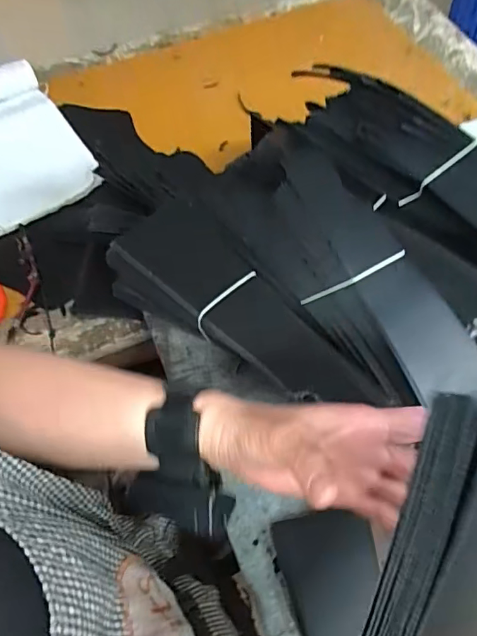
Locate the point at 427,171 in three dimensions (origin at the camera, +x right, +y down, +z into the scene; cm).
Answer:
(20.0, -13.8, 52.0)

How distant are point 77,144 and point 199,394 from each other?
56.7 cm

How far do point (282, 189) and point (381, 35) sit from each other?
0.614 meters

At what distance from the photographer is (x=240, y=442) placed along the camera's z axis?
0.270 meters

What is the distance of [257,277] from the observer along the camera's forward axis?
0.481m

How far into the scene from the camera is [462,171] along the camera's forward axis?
1.699 feet

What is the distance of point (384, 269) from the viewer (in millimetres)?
435

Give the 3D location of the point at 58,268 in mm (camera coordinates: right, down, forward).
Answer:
(-228, -49, 691)

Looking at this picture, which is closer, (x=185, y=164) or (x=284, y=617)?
(x=284, y=617)

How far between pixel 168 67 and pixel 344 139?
47.5 cm

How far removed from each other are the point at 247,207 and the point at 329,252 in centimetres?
9.3

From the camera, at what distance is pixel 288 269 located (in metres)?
0.469

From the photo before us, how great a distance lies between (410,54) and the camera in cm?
92.3

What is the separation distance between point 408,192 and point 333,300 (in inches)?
6.64

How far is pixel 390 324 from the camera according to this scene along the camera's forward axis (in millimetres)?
432

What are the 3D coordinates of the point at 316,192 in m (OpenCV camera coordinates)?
(0.074, -0.100, 0.453)

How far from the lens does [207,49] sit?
906mm

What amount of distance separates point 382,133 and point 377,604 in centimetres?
47.6

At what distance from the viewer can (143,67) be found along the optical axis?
3.034 feet
